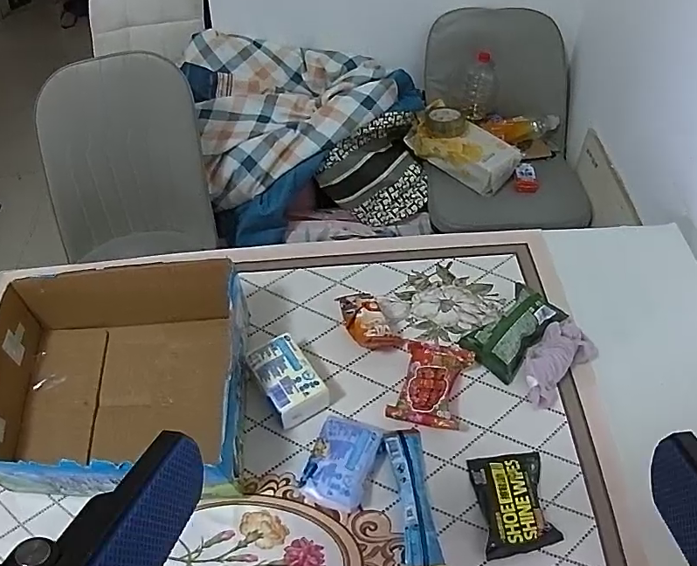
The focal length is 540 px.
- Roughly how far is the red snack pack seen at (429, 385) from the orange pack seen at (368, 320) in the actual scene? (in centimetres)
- 10.7 cm.
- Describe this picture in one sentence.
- An open cardboard box and several colourful packets sit on a patterned table, with grey chairs and a pile of fabric behind it.
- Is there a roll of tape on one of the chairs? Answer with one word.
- Yes
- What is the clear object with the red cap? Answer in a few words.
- A plastic bottle
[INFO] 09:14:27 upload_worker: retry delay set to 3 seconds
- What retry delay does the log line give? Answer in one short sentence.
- The retry delay is 3 seconds.
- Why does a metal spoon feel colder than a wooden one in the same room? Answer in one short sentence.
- Metal conducts heat away from your hand faster than wood does.
